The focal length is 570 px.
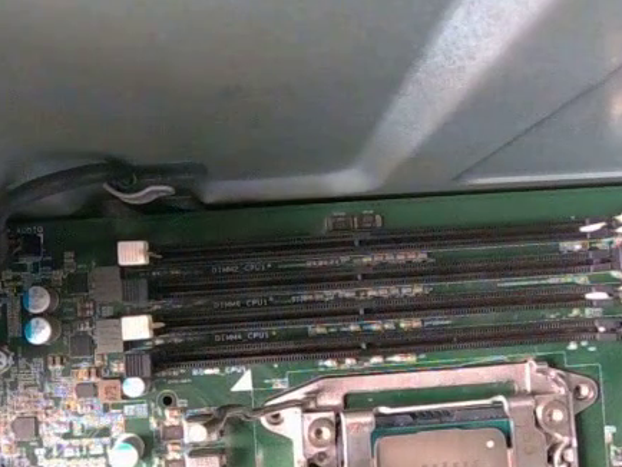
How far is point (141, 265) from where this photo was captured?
15.5cm

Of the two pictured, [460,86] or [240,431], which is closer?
[460,86]

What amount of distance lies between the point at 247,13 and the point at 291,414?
123mm

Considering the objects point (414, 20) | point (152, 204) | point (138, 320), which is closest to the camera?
point (414, 20)

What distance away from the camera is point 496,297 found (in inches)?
6.83

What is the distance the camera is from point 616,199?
18.2cm

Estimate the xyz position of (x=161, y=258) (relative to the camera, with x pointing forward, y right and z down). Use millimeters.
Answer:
(168, -45, 8)

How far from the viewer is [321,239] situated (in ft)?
0.568

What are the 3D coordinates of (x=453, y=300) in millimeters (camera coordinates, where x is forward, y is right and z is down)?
(173, 43, 20)

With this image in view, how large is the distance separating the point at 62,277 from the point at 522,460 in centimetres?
14.7

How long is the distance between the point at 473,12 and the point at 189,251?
11.6 cm

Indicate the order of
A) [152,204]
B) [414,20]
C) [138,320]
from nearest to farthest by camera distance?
[414,20], [138,320], [152,204]

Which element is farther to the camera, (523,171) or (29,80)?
(523,171)

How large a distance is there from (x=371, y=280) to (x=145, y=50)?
0.354ft

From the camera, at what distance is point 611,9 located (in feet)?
0.237

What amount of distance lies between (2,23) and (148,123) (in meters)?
0.042

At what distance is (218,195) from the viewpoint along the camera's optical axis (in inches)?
6.77

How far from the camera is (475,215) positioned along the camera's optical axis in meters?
0.177

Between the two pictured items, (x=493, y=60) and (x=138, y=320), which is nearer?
(x=493, y=60)

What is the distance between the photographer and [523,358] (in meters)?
0.173

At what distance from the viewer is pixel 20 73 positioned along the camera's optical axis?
3.27 inches

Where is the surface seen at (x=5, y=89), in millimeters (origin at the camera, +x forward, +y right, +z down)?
(88, -48, -23)

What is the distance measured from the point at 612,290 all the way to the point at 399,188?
0.070 meters
